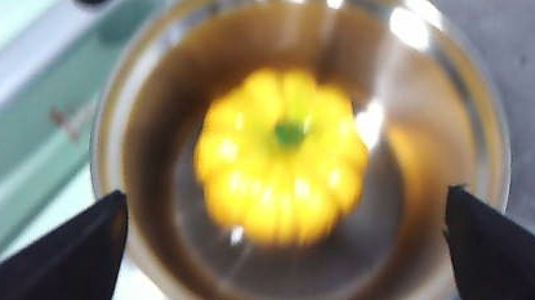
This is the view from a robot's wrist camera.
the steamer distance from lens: 24.6cm.
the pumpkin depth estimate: 25.1cm.
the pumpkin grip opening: 7.7cm.
